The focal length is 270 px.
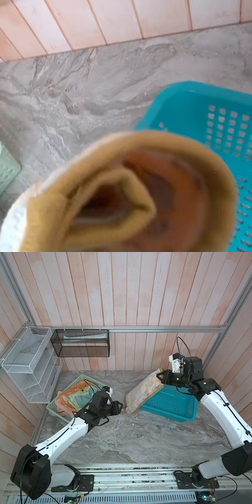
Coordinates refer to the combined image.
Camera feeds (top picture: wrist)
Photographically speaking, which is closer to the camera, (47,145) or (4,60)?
(47,145)

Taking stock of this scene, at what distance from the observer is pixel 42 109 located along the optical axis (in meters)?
0.536

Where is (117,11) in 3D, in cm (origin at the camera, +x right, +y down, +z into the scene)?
(-2.0, -18.8, 49.5)

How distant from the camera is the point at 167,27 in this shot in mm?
521

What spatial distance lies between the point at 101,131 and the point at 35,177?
0.481 feet

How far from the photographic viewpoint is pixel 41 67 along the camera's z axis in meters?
0.587

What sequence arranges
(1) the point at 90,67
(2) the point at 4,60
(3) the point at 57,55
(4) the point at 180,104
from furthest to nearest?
(2) the point at 4,60 → (3) the point at 57,55 → (1) the point at 90,67 → (4) the point at 180,104

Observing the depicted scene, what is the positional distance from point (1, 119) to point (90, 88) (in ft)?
0.713

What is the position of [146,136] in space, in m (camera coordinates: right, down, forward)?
(0.006, 0.004, 0.106)

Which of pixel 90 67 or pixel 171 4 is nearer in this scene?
pixel 171 4

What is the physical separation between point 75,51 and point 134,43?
0.405 ft

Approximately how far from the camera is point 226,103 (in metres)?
0.324

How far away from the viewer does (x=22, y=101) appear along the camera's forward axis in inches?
22.16

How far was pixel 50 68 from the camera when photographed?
0.578m

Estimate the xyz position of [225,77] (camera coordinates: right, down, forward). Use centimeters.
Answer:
(13.0, -6.4, 46.0)

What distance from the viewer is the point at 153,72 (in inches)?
19.60

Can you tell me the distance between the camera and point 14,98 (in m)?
0.577

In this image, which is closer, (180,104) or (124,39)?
(180,104)

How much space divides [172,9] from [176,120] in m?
0.217

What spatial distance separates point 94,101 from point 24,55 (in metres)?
0.243

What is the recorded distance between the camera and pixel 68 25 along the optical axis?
1.740ft

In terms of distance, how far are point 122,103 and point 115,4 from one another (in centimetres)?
15.8

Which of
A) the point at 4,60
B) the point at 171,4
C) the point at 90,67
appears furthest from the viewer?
the point at 4,60
